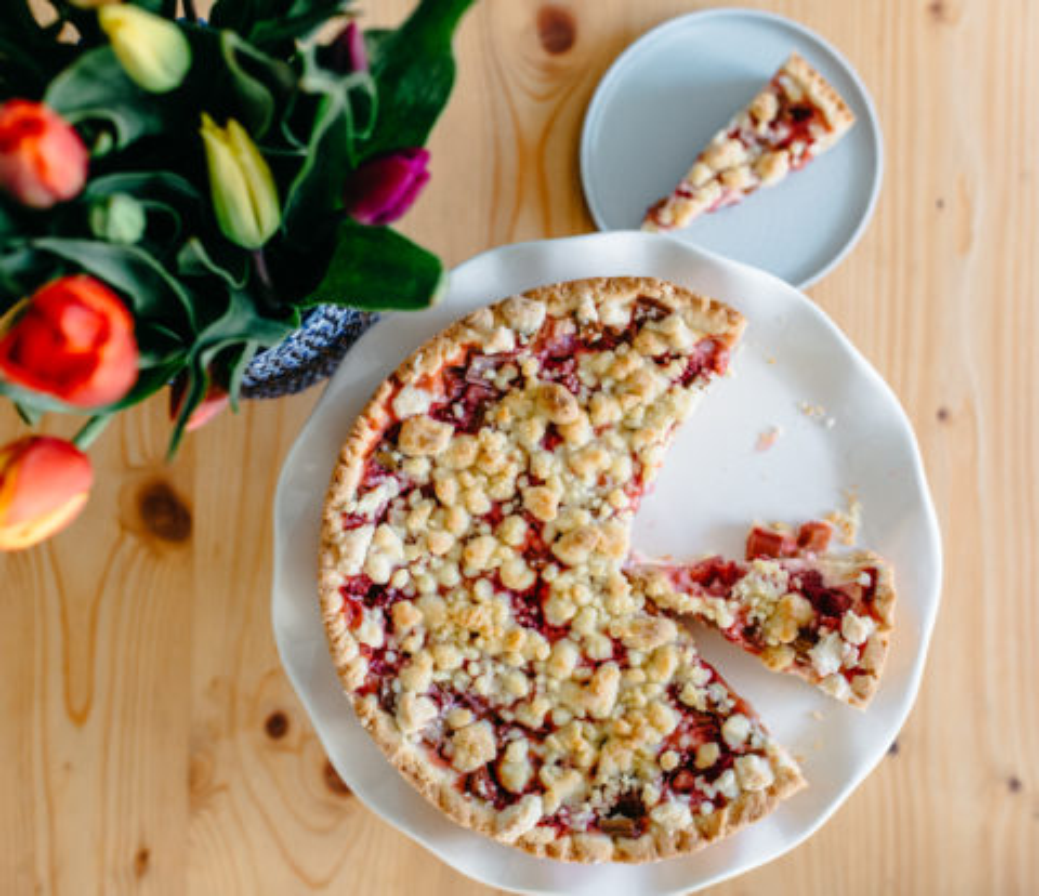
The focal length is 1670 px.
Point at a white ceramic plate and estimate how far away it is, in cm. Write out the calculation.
Pixel: (700, 104)
Endpoints: (605, 76), (871, 213)
Size in pixels = √((871 - 605)² + (213 - 76)²) = 299 px
True size ≈ 15.4 cm
Depth = focal length × true size / size in pixels = 1670 × 15.4 / 299 = 86.0 cm
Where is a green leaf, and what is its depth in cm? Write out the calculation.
Pixel: (327, 143)
Endpoints: (304, 236), (349, 74)
Size in pixels = √((349 - 304)² + (236 - 74)²) = 168 px
True size ≈ 6.2 cm
Depth = focal length × true size / size in pixels = 1670 × 6.2 / 168 = 61.6 cm
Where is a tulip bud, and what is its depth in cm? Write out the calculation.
Pixel: (241, 185)
Endpoints: (204, 113), (260, 245)
Size in pixels = √((260 - 204)² + (245 - 113)²) = 143 px
True size ≈ 5.0 cm
Depth = focal length × true size / size in pixels = 1670 × 5.0 / 143 = 58.4 cm
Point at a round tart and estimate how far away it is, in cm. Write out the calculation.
Pixel: (542, 581)
Endpoints: (498, 304), (581, 858)
Size in pixels = √((581 - 498)² + (858 - 304)²) = 560 px
True size ≈ 26.9 cm
Depth = focal length × true size / size in pixels = 1670 × 26.9 / 560 = 80.2 cm
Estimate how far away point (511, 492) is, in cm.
80.4
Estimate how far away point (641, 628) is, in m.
0.806
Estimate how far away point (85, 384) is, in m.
0.567
